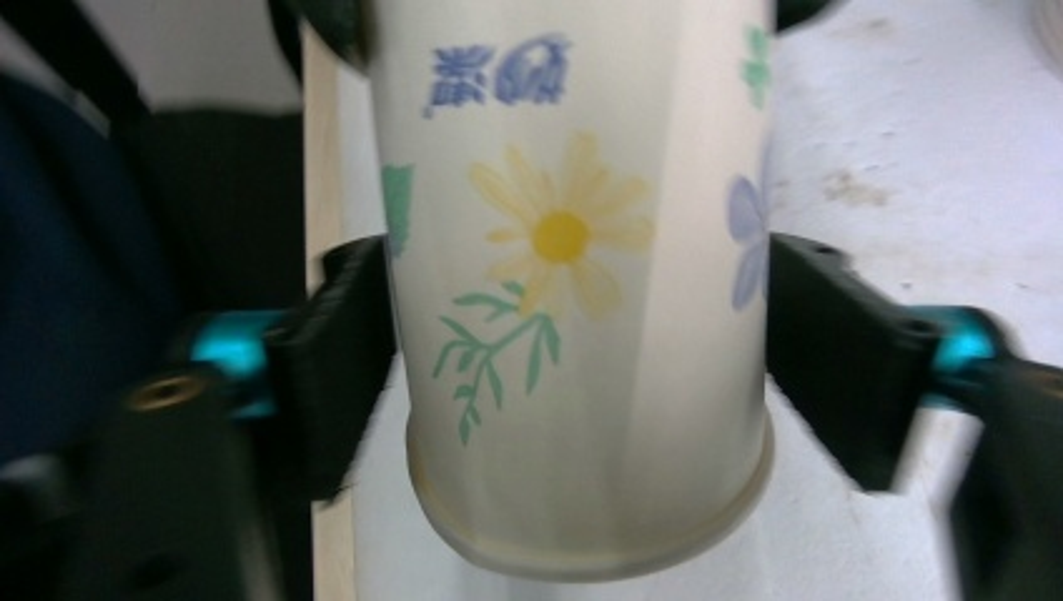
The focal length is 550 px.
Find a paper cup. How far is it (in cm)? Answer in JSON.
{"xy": [572, 113], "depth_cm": 6.9}
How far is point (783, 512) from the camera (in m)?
0.155
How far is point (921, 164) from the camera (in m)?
0.191
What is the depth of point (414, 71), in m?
0.073
